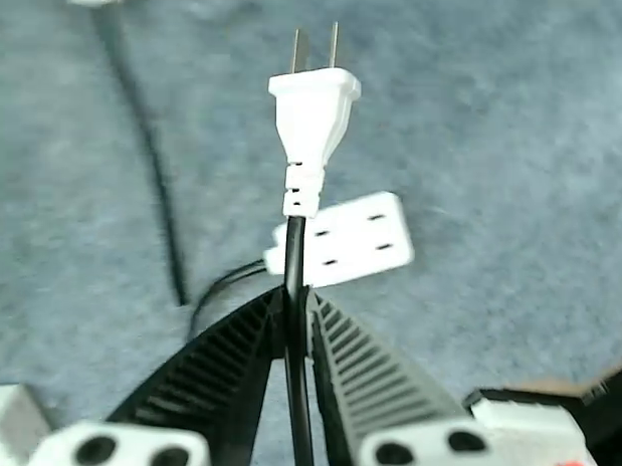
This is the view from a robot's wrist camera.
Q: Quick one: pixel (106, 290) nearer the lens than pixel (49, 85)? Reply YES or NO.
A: NO
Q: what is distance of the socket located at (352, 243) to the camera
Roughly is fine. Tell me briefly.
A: Somewhere near 19 centimeters.
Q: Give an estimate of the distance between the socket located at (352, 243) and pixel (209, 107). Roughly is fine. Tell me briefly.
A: The distance is about 8 centimeters.
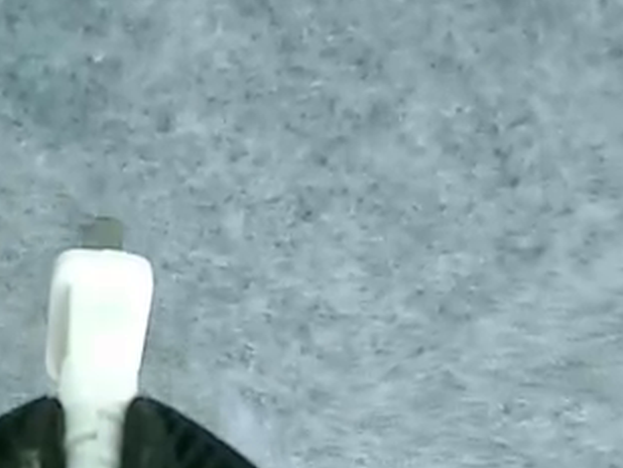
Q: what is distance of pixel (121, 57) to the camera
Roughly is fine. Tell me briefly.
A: Somewhere near 16 centimeters.
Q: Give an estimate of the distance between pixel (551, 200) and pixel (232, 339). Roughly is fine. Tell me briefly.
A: The distance is about 7 centimeters.
